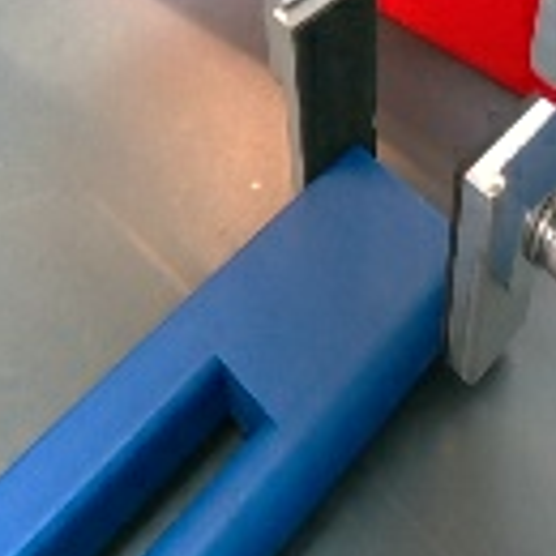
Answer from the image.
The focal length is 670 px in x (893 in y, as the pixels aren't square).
The distance between the lens and the surface at (549, 425) is 13.2 cm.
The depth of the surface at (357, 49) is 15.3 cm.
The camera is separated from the surface at (203, 485) by 13.4 cm.
